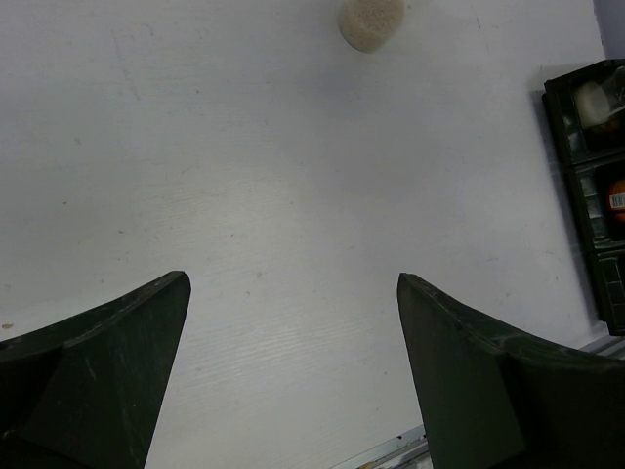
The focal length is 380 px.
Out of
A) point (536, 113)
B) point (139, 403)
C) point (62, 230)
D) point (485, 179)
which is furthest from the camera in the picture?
point (536, 113)

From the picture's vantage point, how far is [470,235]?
0.472 m

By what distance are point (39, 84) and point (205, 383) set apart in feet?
0.936

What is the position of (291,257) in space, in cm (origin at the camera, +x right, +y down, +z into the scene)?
(-1.3, 1.9, 38.0)

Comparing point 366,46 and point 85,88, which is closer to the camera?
point 85,88

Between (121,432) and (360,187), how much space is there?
0.354 meters

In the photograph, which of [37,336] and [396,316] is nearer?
[37,336]

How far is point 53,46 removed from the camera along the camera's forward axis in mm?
314

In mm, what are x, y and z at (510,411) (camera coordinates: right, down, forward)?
(37, 31, 69)

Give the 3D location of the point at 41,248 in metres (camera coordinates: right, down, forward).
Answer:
(-0.208, 0.008, 0.299)

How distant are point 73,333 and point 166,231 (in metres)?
0.263

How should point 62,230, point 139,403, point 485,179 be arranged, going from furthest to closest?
point 485,179, point 62,230, point 139,403

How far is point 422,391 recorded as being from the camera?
11.9cm

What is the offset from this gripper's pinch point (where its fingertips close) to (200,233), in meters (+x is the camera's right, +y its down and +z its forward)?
(-0.089, -0.022, 0.198)

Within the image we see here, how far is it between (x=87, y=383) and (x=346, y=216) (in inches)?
13.48

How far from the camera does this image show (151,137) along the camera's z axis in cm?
33.8

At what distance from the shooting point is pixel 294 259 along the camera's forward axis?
1.248ft

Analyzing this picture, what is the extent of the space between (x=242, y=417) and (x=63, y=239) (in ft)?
0.710

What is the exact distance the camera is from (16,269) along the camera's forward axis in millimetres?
292

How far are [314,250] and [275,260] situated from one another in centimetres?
4.3

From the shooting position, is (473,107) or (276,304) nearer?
(276,304)

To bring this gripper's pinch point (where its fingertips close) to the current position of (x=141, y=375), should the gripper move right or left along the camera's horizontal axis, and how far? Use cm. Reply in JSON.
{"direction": "left", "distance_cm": 4.1}

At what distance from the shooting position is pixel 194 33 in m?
0.361

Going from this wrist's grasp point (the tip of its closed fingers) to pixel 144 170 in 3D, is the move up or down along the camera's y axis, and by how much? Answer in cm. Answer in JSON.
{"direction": "up", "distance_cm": 7.6}

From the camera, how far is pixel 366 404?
0.397 metres

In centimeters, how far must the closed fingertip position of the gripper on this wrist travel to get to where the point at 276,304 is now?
22.6

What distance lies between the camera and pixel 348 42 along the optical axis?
427 millimetres
